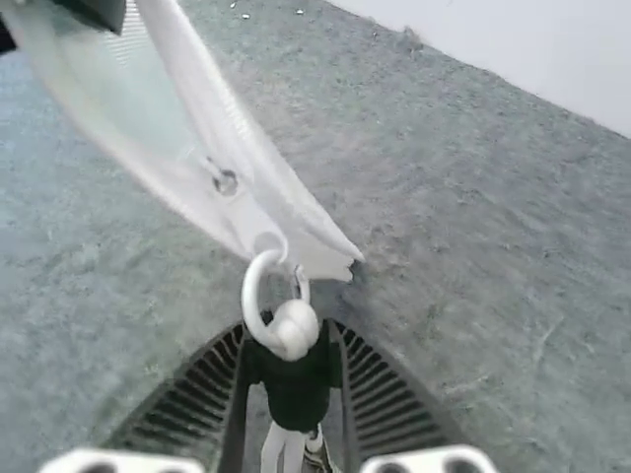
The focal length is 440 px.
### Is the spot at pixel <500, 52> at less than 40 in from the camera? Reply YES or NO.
YES

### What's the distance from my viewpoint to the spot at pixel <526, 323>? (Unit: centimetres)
28.5 cm or so.

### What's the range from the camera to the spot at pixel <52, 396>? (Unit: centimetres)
I'd estimate 25.7 cm.

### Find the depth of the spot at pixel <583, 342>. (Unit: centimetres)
I'd say 27.7 cm.

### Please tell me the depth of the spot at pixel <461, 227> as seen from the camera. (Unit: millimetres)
About 335 mm.

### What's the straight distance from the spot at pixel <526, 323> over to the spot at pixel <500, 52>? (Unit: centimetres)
Estimated: 32.5 cm.

